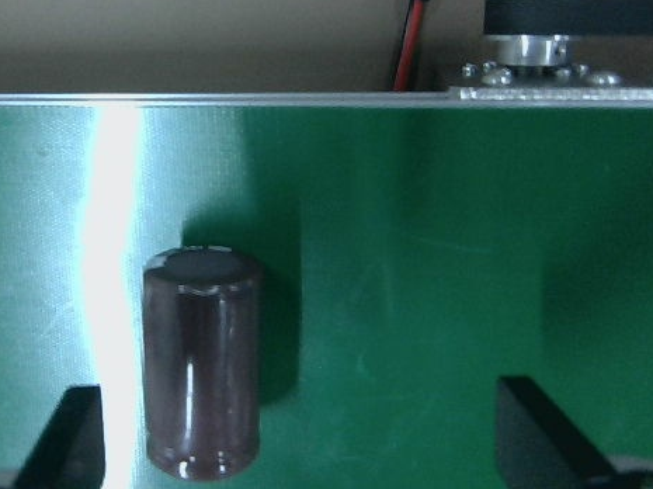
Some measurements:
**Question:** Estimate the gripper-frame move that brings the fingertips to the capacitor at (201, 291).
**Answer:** left by 0.9 inches, up by 1.0 inches and back by 0.0 inches

